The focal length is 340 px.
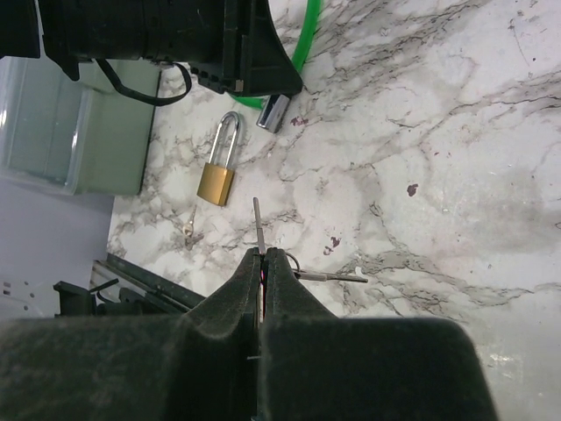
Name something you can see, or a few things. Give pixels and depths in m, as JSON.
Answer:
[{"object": "brass padlock", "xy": [216, 182], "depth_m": 0.419}]

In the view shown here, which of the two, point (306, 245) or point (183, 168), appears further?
point (183, 168)

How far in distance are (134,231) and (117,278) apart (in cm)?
9.2

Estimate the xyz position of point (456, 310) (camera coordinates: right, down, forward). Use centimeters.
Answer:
(11.2, 6.3, 22.2)

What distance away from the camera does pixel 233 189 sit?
41.6cm

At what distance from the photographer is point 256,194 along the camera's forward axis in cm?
38.5

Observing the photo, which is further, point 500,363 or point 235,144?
point 235,144

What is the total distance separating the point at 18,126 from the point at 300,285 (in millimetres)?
570

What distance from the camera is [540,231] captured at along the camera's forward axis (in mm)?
195

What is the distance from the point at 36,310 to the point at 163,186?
24.4 cm

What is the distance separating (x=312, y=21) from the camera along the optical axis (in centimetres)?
34.2

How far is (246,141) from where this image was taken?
410 millimetres

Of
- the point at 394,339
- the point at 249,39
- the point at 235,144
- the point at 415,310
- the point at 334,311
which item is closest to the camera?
the point at 394,339

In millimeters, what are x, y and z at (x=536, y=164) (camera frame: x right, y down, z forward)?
(150, -29, 200)

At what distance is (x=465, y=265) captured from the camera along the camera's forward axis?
0.22m

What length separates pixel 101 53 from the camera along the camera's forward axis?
0.760ft

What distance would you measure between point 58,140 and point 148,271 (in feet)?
0.80

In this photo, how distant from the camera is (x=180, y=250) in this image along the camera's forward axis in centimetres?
49.1
